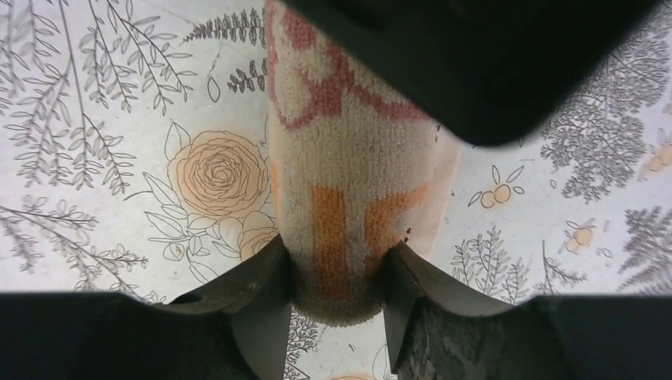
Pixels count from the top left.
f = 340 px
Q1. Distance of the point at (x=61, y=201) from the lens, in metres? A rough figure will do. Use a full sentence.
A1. From the viewpoint of this photo, the point at (x=61, y=201) is 0.14 metres away.

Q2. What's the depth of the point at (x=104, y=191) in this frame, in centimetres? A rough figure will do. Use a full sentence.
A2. The range from the camera to the point at (x=104, y=191) is 14 centimetres.

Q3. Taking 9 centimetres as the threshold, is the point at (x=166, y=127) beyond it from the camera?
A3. yes

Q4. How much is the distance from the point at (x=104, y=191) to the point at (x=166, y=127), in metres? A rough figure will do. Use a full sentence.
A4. In the real scene, the point at (x=104, y=191) and the point at (x=166, y=127) are separated by 0.04 metres, point to point.

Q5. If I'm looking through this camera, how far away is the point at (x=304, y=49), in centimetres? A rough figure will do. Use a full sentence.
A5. The point at (x=304, y=49) lies at roughly 9 centimetres from the camera.

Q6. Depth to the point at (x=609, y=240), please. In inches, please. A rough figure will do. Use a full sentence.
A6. The point at (x=609, y=240) has a depth from the camera of 8 inches.

